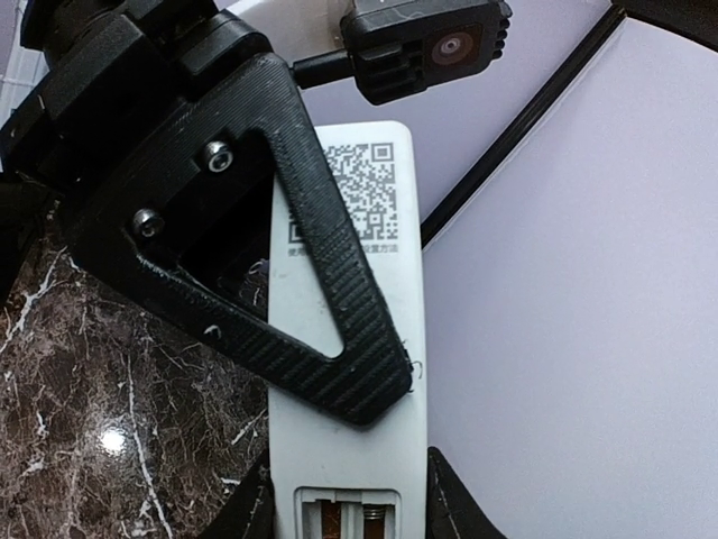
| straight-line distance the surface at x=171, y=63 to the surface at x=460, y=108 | 72 cm |
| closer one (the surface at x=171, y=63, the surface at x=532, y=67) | the surface at x=171, y=63 |
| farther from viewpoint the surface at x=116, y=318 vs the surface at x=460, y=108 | the surface at x=460, y=108 |
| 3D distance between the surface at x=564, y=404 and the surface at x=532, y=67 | 65 cm |
